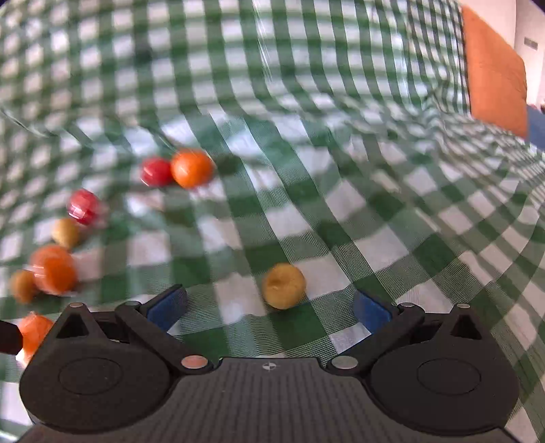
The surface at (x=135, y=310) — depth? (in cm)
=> 8.1 cm
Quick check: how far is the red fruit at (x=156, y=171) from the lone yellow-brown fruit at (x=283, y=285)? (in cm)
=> 16.1 cm
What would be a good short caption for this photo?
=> Small round fruits on checkered cloth
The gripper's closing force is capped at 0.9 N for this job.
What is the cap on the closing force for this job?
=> 0.9 N
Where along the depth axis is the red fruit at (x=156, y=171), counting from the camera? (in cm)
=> 21.6 cm
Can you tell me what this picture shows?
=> Black gripper parts are in front of a green and white checkered cloth with small red, orange and yellow-brown round fruits scattered on it.
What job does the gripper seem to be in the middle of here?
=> It seems to be reaching toward small round items on a cloth, perhaps to pick one up.
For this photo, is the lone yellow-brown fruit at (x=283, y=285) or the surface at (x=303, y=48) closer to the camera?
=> The lone yellow-brown fruit at (x=283, y=285)
